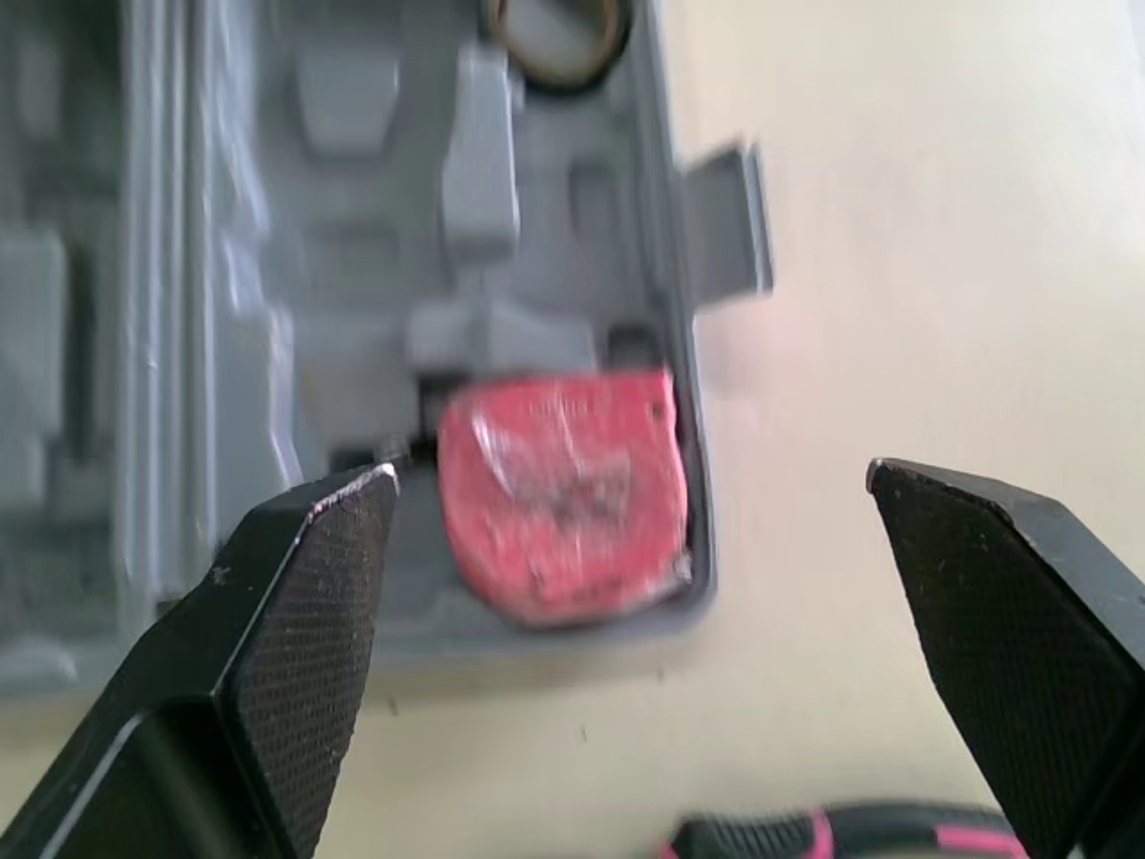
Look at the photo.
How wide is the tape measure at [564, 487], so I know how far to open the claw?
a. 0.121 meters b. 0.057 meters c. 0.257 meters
b
